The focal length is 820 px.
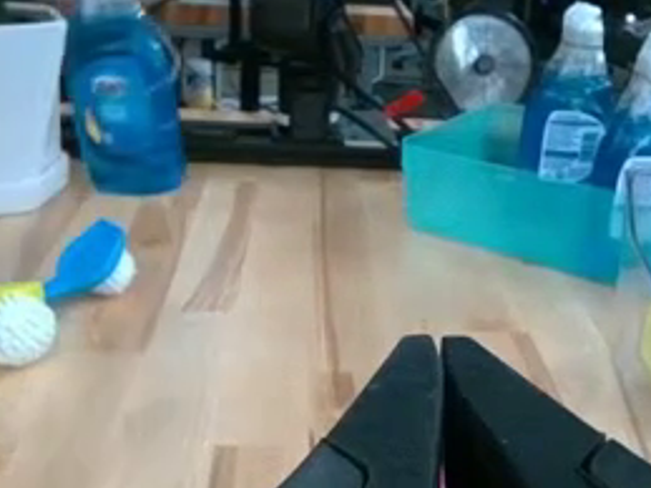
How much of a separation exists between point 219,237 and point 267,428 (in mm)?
234

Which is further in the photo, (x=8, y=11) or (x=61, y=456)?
(x=8, y=11)

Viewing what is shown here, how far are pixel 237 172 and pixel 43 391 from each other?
0.36 metres

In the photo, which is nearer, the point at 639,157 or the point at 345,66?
the point at 639,157

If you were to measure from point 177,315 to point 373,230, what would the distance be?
19.3cm

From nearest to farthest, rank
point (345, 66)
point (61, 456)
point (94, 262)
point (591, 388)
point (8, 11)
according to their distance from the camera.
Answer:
1. point (61, 456)
2. point (591, 388)
3. point (94, 262)
4. point (8, 11)
5. point (345, 66)

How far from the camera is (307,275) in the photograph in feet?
1.78

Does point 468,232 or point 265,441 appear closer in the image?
point 265,441

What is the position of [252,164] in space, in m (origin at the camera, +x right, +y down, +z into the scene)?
(-0.065, -0.072, 0.756)

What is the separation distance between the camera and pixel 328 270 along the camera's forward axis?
552 millimetres

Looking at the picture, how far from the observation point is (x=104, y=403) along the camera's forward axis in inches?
15.77

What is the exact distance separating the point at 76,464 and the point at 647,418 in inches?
10.69

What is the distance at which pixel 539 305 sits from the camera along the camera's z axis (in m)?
0.52

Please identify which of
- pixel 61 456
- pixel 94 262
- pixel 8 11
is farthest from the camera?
pixel 8 11

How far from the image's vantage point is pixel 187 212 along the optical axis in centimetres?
64.1

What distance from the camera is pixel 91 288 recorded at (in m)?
0.49

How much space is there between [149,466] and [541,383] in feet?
0.67

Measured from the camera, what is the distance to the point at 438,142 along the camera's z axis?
0.65 m

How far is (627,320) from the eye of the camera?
0.50 m

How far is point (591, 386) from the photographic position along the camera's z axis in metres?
0.43

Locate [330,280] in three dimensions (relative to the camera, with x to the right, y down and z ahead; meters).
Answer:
(0.004, 0.024, 0.536)

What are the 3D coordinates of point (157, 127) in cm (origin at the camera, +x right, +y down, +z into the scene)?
(-12.4, -8.6, 61.6)

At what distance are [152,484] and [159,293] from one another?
182 mm
